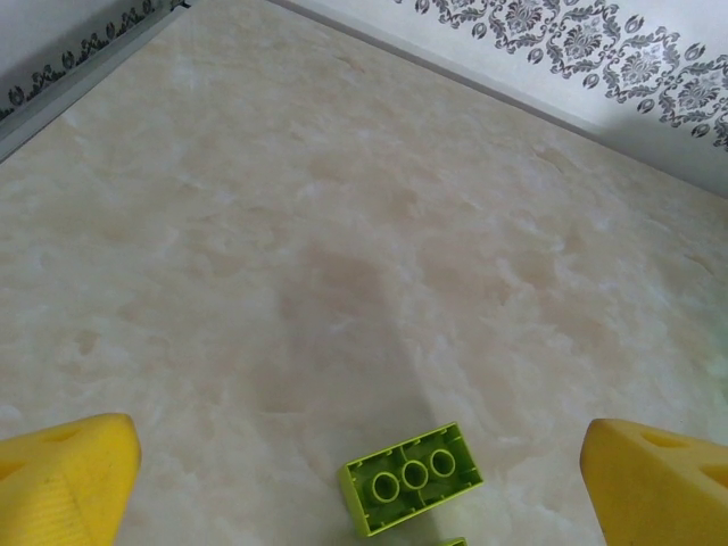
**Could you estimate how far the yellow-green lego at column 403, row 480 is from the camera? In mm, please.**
Roughly 209 mm.

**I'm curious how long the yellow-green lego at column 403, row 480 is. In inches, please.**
I'd put the yellow-green lego at column 403, row 480 at 2.6 in.

